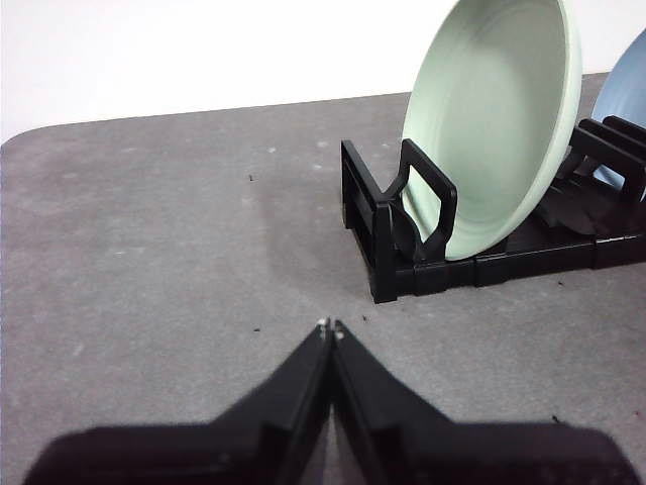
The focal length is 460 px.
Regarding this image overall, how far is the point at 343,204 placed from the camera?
41.0 cm

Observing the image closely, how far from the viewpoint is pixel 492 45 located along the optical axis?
1.122 feet

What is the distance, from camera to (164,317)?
0.320 meters

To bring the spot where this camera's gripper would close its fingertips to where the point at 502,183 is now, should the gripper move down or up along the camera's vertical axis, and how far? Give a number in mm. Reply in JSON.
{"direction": "up", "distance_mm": 67}

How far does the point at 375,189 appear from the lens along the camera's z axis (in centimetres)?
31.1

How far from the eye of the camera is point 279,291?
339 millimetres

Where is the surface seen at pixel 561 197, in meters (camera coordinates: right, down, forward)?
(0.196, -0.039, 0.392)

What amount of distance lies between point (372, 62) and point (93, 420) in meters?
0.653

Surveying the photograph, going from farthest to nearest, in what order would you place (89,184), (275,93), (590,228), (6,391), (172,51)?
(275,93), (172,51), (89,184), (590,228), (6,391)

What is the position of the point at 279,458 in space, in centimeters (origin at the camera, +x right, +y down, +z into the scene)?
(-0.7, 3.1, 6.6)

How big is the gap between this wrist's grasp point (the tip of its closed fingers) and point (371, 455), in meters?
0.061

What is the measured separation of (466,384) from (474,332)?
0.141ft

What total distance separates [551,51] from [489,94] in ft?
0.244

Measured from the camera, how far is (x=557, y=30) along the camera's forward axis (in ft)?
0.839

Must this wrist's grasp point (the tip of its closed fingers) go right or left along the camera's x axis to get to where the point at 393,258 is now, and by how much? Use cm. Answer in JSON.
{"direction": "right", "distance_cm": 4.2}

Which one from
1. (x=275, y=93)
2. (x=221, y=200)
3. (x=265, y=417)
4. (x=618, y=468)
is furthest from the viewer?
(x=275, y=93)

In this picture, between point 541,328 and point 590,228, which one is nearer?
point 541,328

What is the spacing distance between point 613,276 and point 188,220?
1.171ft

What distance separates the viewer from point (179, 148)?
0.595 meters

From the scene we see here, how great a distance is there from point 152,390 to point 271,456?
23.6 centimetres

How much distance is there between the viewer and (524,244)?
0.352 meters

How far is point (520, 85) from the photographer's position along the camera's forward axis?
309 millimetres

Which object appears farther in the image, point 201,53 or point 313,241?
point 201,53

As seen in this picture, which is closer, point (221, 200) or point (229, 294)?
point (229, 294)

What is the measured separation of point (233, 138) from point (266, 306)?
0.354 m

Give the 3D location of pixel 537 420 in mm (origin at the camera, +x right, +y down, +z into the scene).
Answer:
(107, 92, 238)

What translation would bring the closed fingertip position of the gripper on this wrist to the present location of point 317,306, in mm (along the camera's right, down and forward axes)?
(-9, 18, 190)
